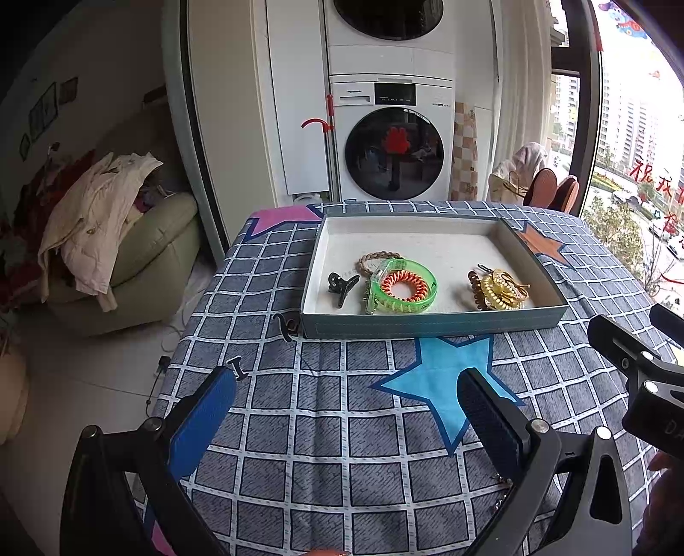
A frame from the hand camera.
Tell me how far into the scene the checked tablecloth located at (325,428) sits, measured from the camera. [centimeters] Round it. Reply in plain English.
About 18 centimeters from the camera.
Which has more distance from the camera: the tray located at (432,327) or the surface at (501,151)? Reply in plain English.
That's the surface at (501,151).
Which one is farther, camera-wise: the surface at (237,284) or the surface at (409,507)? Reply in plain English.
The surface at (237,284) is the farther one.
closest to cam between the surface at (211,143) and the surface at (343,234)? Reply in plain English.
The surface at (343,234) sits closer.
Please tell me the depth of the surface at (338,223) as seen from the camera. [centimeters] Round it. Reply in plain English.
40 centimeters from the camera.
